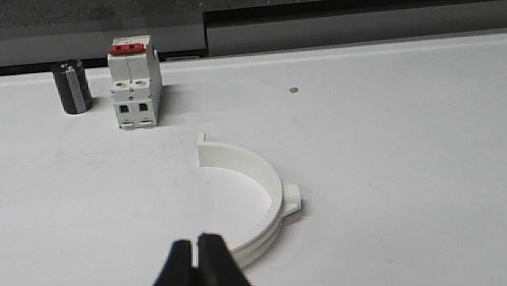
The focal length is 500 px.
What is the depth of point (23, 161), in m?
0.436
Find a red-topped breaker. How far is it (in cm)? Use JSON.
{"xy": [135, 82], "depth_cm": 44.3}
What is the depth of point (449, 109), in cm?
42.5
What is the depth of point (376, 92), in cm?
46.1
